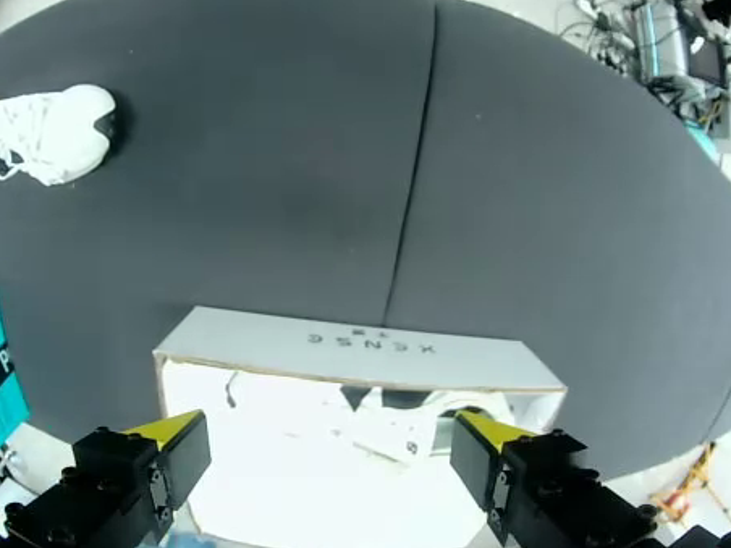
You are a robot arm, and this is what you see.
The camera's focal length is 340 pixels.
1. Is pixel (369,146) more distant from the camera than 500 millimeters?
No
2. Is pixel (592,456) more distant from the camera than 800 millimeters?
No
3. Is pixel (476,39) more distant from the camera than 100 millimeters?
Yes
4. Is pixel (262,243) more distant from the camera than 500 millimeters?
No
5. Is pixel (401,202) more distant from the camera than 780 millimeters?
No
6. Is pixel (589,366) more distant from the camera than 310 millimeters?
Yes
